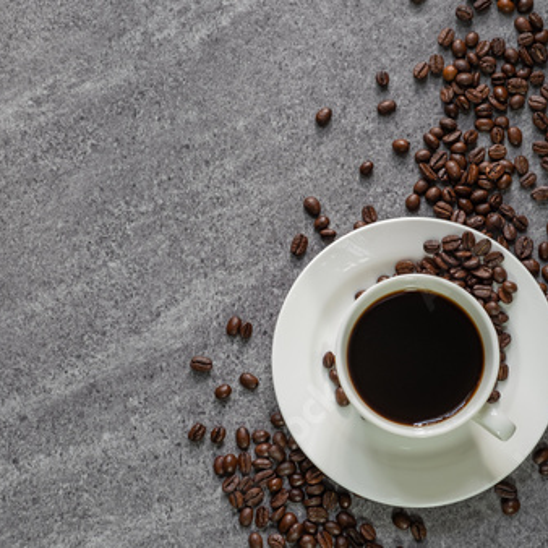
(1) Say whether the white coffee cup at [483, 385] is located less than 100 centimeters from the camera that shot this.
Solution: Yep
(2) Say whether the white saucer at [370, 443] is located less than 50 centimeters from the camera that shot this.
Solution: Nope
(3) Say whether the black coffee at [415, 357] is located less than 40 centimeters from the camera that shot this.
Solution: Nope
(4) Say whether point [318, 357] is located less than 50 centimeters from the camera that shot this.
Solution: Nope
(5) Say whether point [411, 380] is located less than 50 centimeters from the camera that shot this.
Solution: Nope
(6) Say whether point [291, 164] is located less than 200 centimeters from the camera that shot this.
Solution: Yep
